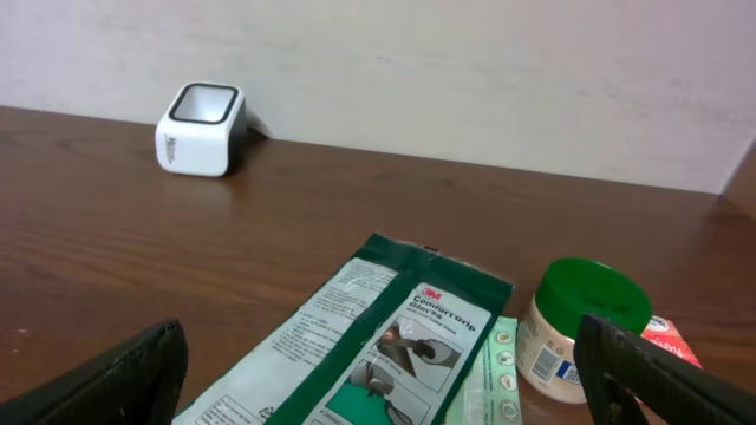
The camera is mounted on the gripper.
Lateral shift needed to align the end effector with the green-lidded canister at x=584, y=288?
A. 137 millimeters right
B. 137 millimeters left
A
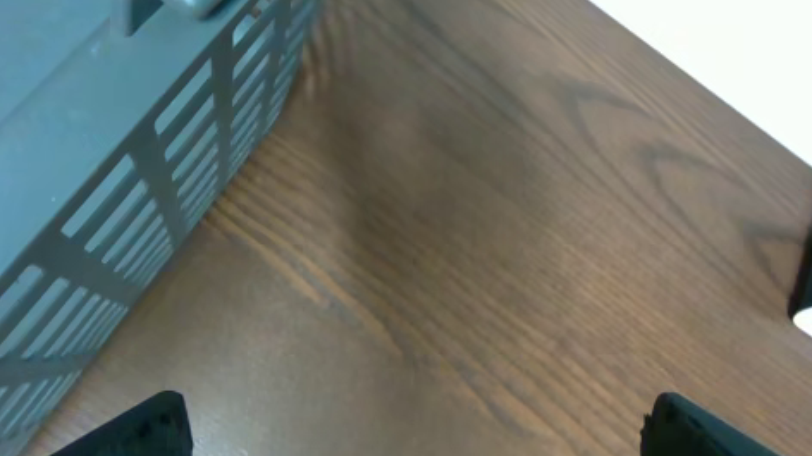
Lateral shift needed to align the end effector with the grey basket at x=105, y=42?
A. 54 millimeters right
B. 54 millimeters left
B
